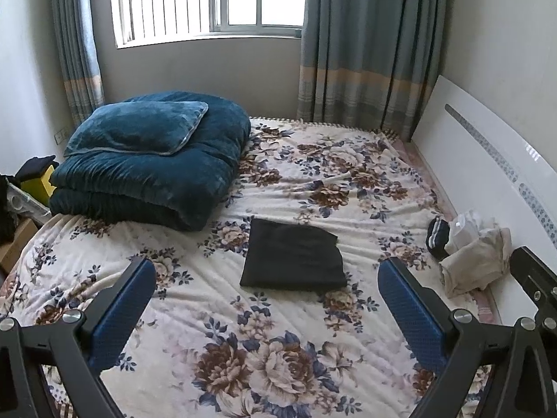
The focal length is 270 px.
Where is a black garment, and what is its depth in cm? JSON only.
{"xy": [293, 255], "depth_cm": 83.0}
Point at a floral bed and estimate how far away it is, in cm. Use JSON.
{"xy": [219, 321], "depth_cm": 66.2}
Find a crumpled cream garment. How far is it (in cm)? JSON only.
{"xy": [473, 260], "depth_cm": 67.7}
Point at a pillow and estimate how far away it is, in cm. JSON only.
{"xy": [135, 128], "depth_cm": 101.2}
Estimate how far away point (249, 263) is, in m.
0.801
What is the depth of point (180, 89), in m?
1.736
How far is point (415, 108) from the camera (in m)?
1.500
